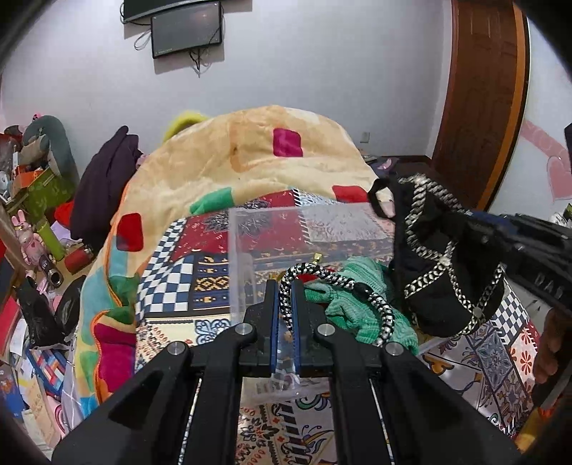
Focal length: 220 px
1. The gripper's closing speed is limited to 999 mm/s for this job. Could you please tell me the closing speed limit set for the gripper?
The gripper's closing speed limit is 999 mm/s.
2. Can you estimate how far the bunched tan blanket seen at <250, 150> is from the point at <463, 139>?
approx. 190.3 cm
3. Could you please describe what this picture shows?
Black grippers are working around a container on a patterned cloth, with one holding up a dark fabric item, in a cluttered room.
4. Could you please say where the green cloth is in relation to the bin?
The green cloth is in the bin.
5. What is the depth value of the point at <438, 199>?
approx. 12.1 cm
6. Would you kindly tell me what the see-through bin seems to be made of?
Clear plastic
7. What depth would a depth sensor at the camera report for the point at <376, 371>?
approx. 6.0 cm
